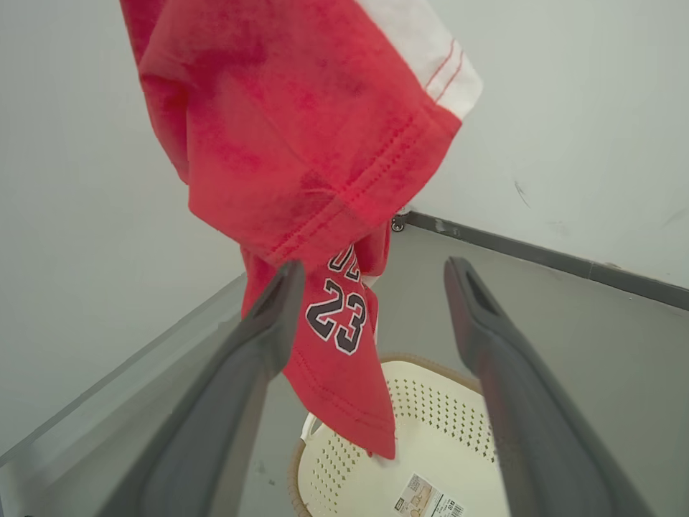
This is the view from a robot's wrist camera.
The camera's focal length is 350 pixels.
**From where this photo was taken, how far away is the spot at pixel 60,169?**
~544 millimeters

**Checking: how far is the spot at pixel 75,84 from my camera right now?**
~504 millimeters

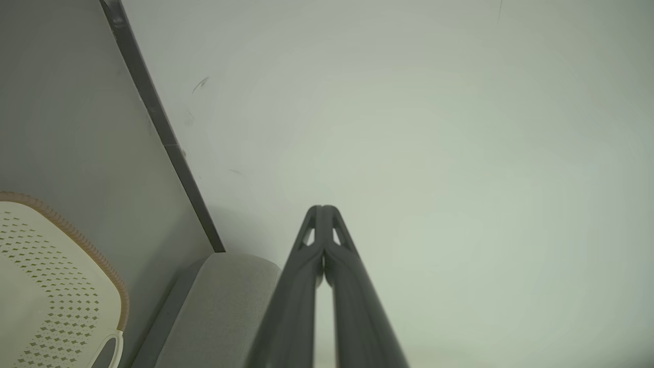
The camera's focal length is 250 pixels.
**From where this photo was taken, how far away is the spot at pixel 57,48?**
~355 millimeters

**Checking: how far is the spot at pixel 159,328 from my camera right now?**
~609 millimeters

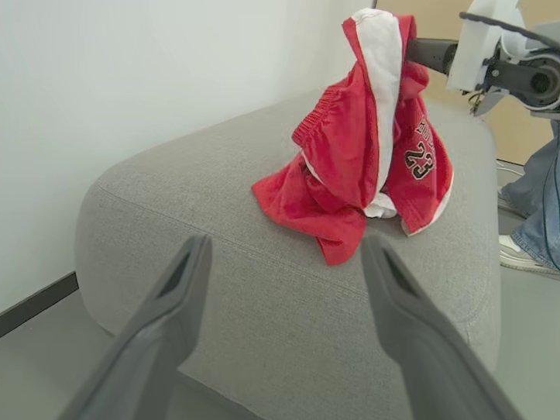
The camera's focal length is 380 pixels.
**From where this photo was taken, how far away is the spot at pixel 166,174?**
~528 millimeters

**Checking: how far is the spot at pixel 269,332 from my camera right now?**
~430 millimeters

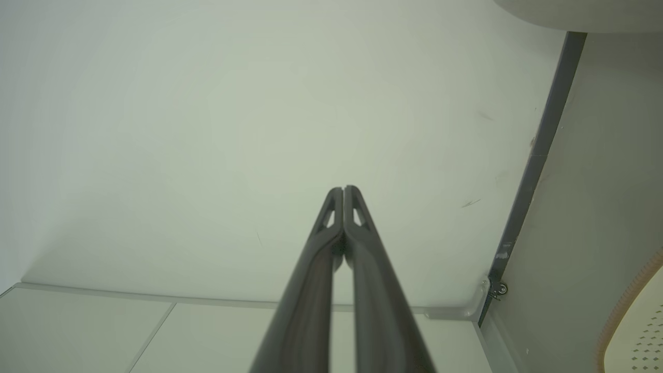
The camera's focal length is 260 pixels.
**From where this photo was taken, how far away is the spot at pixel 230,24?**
~571 millimeters

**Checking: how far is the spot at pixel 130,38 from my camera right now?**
~590 millimeters

